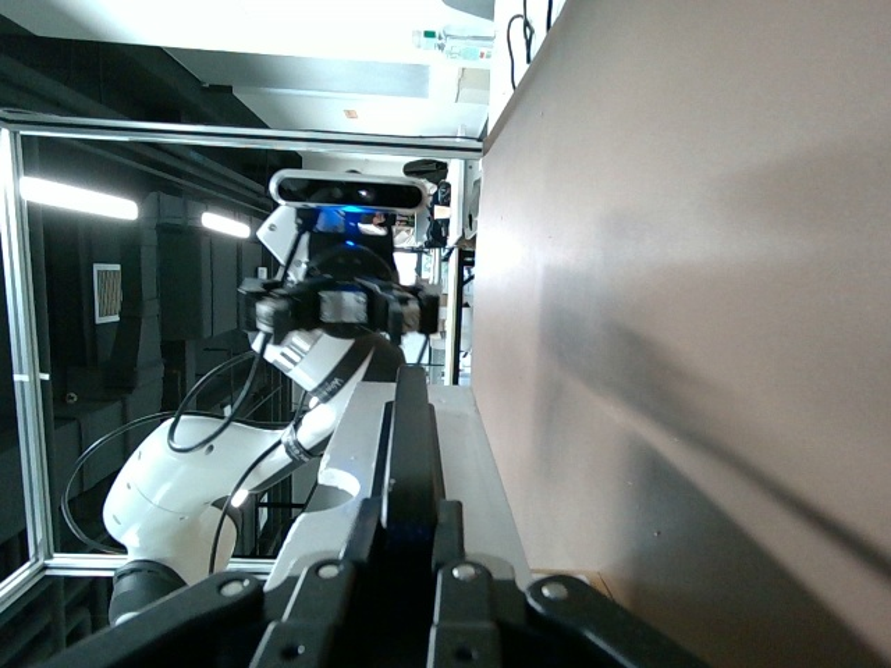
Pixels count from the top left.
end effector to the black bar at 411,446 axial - 1.2 inches
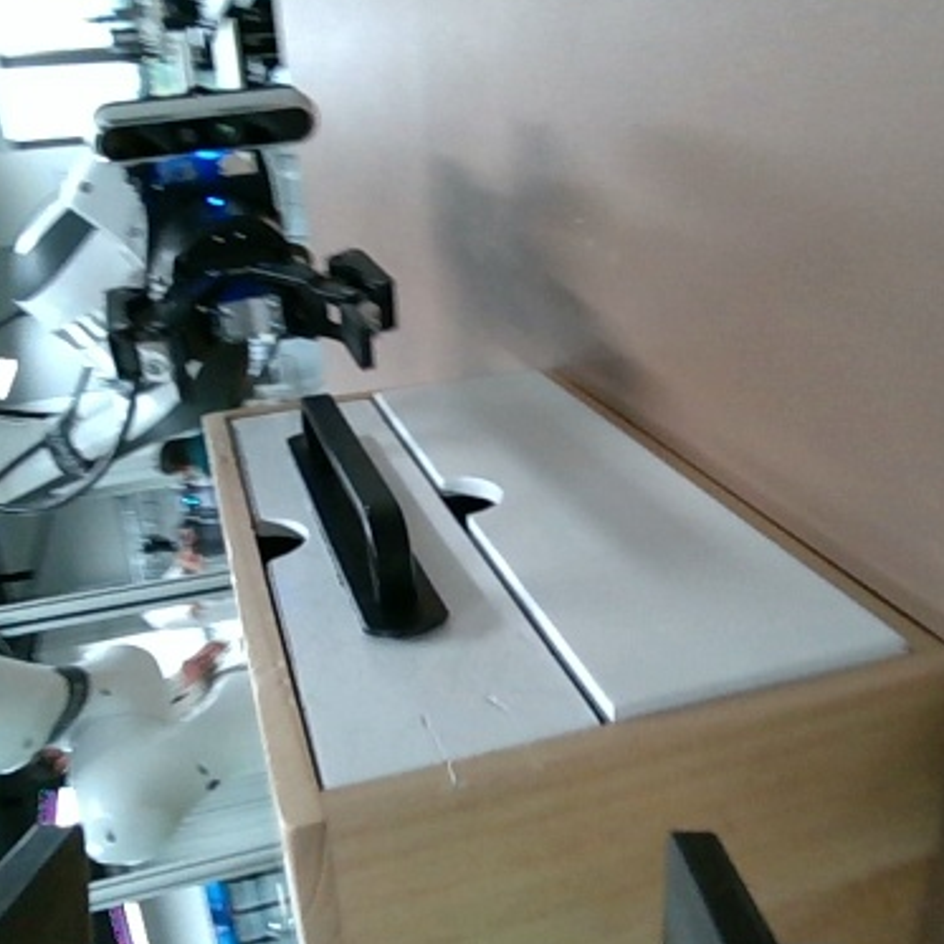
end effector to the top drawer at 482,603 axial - 6.6 inches
